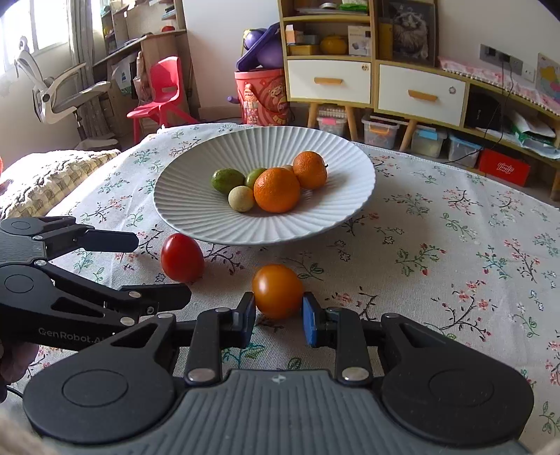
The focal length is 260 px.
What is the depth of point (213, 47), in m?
1.22
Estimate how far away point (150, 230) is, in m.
0.24
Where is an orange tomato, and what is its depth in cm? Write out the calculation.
Position in the image: (277, 291)
Endpoints: (271, 264), (285, 319)
Span in the image = √((285 − 271)² + (319 − 264)²) = 57 px
Actual span ≈ 3.1 cm
Distance from the camera = focal length × actual span ÷ span in the image = 260 × 3.1 ÷ 57 = 14.1 cm
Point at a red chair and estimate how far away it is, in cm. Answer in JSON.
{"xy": [161, 91], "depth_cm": 123.8}
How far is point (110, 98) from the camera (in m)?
1.43
